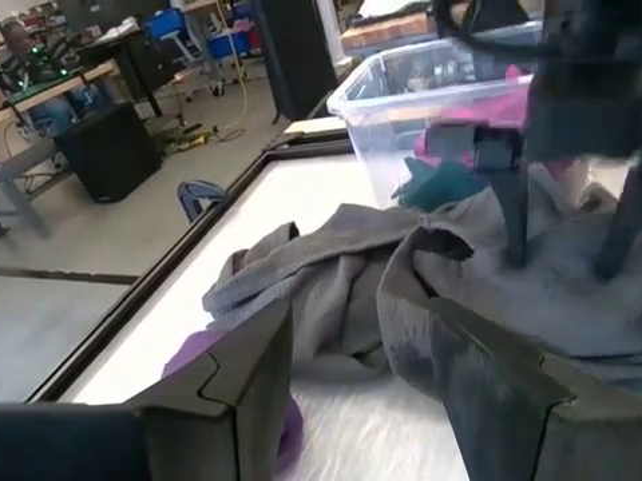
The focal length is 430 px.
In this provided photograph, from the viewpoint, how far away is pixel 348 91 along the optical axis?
0.464 m

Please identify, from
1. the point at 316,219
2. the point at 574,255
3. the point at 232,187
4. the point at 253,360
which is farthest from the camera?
the point at 232,187

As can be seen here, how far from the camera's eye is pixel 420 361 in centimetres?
29.5

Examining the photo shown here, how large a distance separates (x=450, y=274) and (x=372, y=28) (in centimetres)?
147.6

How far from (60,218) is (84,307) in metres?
1.585

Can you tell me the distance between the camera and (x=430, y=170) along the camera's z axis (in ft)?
1.434

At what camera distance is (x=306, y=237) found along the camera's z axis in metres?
0.415

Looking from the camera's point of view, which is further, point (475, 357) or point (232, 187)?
point (232, 187)

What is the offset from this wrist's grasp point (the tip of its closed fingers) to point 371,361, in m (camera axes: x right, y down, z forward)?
(0.027, 0.073, 0.224)

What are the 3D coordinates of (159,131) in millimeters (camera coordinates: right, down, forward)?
(-1643, -1112, 4443)

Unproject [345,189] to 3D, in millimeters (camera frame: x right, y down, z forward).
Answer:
(34, -71, 598)

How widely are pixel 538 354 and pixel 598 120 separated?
0.527ft

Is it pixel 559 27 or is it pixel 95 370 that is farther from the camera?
pixel 95 370

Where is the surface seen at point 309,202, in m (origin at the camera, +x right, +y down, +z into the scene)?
(-0.015, -0.052, 0.599)

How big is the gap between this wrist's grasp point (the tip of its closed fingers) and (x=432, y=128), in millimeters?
198

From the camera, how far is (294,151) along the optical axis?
731 millimetres

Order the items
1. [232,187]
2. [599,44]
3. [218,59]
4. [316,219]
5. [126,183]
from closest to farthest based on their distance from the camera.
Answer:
[599,44] < [316,219] < [232,187] < [126,183] < [218,59]

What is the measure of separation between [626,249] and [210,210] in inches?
20.60

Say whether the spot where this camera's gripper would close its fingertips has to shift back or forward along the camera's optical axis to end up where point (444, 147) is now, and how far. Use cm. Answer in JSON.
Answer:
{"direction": "forward", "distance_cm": 16.1}

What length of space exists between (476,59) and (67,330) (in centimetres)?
225.3

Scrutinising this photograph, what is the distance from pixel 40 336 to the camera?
215.3 centimetres

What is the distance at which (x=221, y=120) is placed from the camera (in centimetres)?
435.1

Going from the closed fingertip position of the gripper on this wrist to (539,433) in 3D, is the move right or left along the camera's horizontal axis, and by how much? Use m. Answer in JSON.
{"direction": "right", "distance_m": 0.021}

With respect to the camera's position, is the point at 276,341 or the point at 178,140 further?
the point at 178,140

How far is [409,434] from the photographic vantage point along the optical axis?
0.290m

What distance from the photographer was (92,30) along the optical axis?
163.42 inches

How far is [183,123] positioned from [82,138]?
4.757ft
